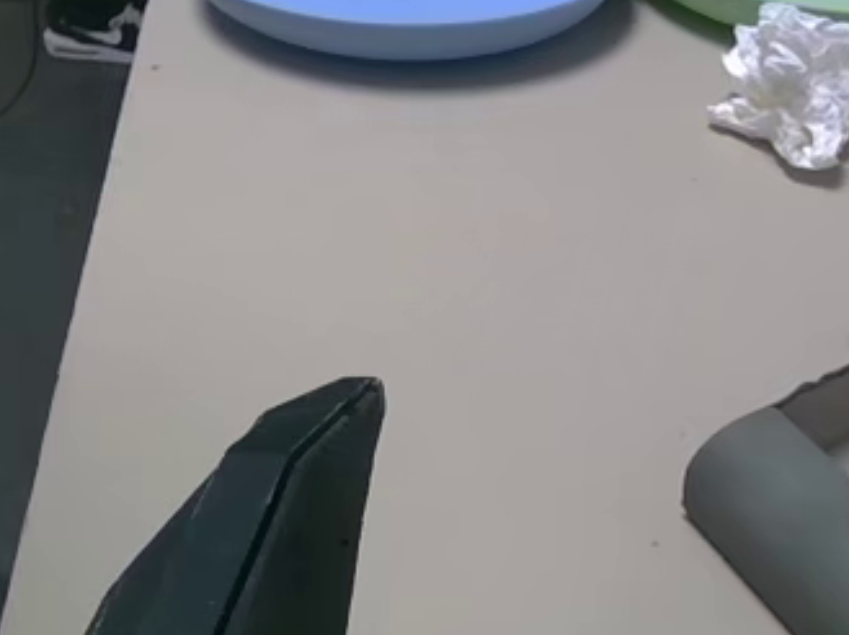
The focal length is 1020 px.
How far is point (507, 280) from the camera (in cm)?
28.9
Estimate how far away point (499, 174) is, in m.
0.333
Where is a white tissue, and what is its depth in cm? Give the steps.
Position in the image: (798, 73)
Opposite edges: (771, 143), (834, 22)
Apparent size = √((834 − 771)² + (143 − 22)²) = 136 px
True size ≈ 4.6 cm
Distance from the camera = focal length × true size / apparent size = 1020 × 4.6 / 136 = 34.5 cm
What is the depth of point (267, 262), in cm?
28.7
